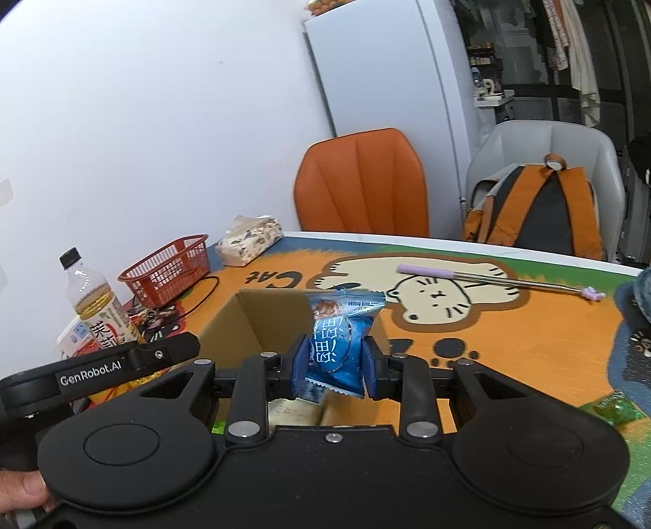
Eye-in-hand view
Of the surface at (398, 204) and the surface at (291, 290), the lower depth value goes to the surface at (291, 290).
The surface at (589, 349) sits 23.5 centimetres from the camera.
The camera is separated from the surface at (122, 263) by 66.3 centimetres.
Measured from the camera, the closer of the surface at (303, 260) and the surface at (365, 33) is the surface at (303, 260).
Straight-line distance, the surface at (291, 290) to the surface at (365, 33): 105.2 centimetres.
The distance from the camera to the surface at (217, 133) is 82.8 centimetres.
